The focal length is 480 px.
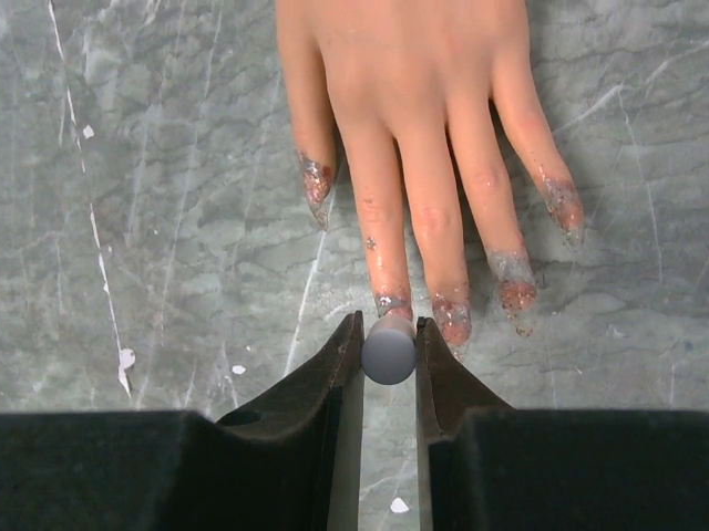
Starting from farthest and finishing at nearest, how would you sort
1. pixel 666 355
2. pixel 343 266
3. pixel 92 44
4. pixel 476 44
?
1. pixel 92 44
2. pixel 343 266
3. pixel 666 355
4. pixel 476 44

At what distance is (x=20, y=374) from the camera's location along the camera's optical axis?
0.347 metres

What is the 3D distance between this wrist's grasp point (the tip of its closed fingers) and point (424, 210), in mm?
43

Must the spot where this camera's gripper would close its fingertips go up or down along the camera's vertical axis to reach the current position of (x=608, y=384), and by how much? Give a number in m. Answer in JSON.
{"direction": "down", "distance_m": 0.028}

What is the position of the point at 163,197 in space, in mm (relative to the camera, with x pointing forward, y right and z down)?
(249, -93, -34)

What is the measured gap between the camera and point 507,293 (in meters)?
0.163

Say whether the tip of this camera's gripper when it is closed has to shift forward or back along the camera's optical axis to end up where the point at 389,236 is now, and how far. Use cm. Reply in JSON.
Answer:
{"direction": "forward", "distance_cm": 2.4}

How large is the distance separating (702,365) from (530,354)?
6.1 cm

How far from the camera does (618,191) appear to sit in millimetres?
157

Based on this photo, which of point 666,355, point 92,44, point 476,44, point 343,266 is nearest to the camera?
point 476,44

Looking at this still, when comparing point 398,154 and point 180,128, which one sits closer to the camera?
point 398,154

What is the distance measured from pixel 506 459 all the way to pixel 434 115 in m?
0.139

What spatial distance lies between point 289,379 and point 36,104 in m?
0.255

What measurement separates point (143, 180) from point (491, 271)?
0.180m

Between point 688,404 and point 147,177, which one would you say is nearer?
point 688,404

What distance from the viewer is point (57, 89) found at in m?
0.260

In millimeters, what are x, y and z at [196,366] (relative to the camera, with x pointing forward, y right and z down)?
(272, -85, 55)

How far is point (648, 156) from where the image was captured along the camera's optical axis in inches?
5.92

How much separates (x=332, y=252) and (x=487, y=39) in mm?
108

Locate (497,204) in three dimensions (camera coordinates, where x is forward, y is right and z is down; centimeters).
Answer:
(16.0, 4.9, -2.1)

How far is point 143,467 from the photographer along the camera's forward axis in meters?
0.035

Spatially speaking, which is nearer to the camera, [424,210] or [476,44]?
[476,44]

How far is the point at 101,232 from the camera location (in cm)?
27.5

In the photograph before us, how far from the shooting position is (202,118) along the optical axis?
0.740ft

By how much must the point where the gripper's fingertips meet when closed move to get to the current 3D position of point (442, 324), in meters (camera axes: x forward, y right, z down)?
(0.030, 0.022, 0.004)

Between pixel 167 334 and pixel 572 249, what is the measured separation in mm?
214

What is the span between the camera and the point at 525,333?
0.553 ft
